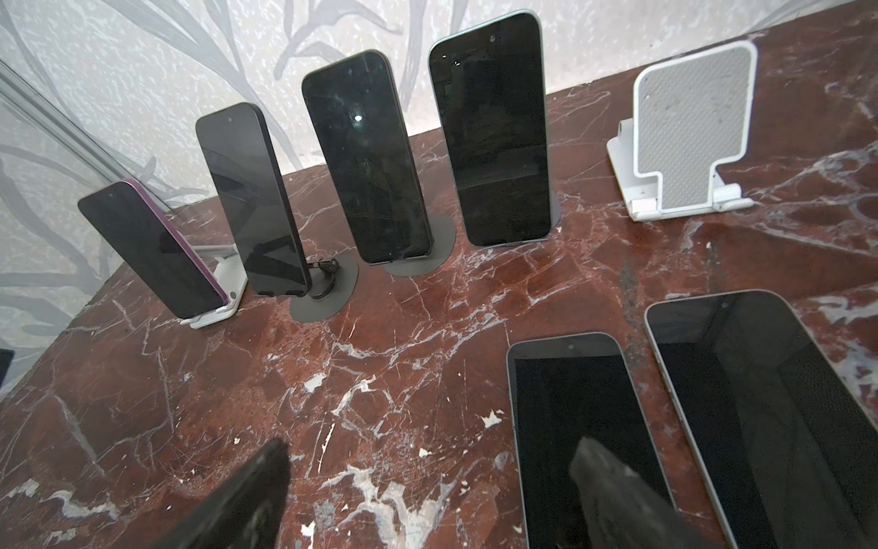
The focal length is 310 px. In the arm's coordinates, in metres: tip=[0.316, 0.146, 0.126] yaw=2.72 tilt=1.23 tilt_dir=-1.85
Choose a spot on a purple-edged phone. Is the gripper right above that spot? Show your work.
Purple-edged phone: at (120, 210)
Going straight down, the gripper lands at: (498, 509)
Offset right in the image: about -0.308 m
Offset up in the image: about 0.226 m
Image right, in the arm's axes = (cos(yaw), sin(yaw)) = (cos(2.72), sin(2.72)) = (-0.912, 0.409)
Image up, in the arm's axes = (-sin(yaw), cos(yaw)) = (-0.409, -0.912)
Move = offset right * image right + offset up * image up = -0.308 * (-0.912, 0.409) + 0.226 * (-0.409, -0.912) = (0.188, -0.332) m
Target = tip + move = (0.316, 0.146) + (0.188, -0.332) = (0.504, -0.186) m
Distance to move = sqrt(0.188^2 + (-0.332)^2) = 0.382 m
Lined up (within 0.02 m)? 0.382 >= 0.02, so no
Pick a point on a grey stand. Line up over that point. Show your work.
Grey stand: at (428, 266)
Going straight down, the gripper lands at: (498, 509)
Offset right in the image: about -0.038 m
Offset up in the image: about 0.188 m
Image right, in the arm's axes = (cos(yaw), sin(yaw)) = (cos(2.72), sin(2.72)) = (-0.912, 0.409)
Image up, in the arm's axes = (-sin(yaw), cos(yaw)) = (-0.409, -0.912)
Move = offset right * image right + offset up * image up = -0.038 * (-0.912, 0.409) + 0.188 * (-0.409, -0.912) = (-0.042, -0.187) m
Target = tip + move = (0.316, 0.146) + (-0.042, -0.187) = (0.274, -0.041) m
Distance to move = sqrt((-0.042)^2 + (-0.187)^2) = 0.192 m
Lined up before the move (within 0.02 m)? 0.192 >= 0.02, so no
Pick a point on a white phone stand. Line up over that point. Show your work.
White phone stand: at (684, 134)
Going straight down, the gripper lands at: (498, 509)
Offset right in the image: about 0.173 m
Offset up in the image: about 0.186 m
Image right, in the arm's axes = (cos(yaw), sin(yaw)) = (cos(2.72), sin(2.72)) = (-0.912, 0.409)
Image up, in the arm's axes = (-sin(yaw), cos(yaw)) = (-0.409, -0.912)
Move = offset right * image right + offset up * image up = 0.173 * (-0.912, 0.409) + 0.186 * (-0.409, -0.912) = (-0.234, -0.099) m
Target = tip + move = (0.316, 0.146) + (-0.234, -0.099) = (0.082, 0.047) m
Distance to move = sqrt((-0.234)^2 + (-0.099)^2) = 0.254 m
Lined up before the move (within 0.02 m)? 0.254 >= 0.02, so no
